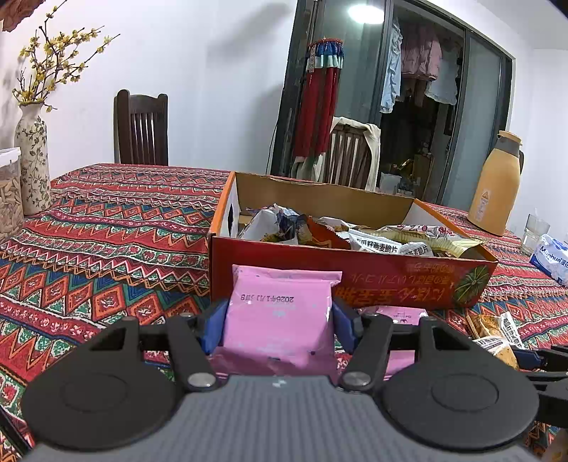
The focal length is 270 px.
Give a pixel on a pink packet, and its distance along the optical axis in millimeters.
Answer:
(280, 299), 140 millimeters

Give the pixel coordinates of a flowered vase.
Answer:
(32, 167)

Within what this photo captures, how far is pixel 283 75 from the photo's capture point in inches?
65.70

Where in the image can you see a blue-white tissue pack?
[550,256]

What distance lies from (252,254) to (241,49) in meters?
1.916

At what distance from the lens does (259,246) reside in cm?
19.9

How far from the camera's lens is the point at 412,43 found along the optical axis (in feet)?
6.982

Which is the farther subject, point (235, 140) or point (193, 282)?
point (235, 140)

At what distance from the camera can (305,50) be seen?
144.1 centimetres

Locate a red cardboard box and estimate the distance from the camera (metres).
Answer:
(355,270), 0.217 metres

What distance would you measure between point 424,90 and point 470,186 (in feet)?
4.336

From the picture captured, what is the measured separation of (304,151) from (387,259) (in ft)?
4.768

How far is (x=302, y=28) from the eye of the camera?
1474mm

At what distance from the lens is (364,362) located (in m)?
0.068

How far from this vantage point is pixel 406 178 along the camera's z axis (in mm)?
3698

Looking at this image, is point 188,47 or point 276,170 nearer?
point 188,47

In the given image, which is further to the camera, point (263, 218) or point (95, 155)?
point (95, 155)

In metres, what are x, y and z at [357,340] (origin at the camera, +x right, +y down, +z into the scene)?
(0.030, 0.040, 0.095)

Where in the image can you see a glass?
(536, 231)

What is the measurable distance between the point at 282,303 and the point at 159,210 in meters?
0.332

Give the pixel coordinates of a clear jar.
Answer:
(9, 192)

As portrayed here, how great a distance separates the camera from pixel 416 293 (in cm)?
24.1

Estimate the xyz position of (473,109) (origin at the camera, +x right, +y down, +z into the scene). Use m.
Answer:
(1.872, -1.242, 1.847)
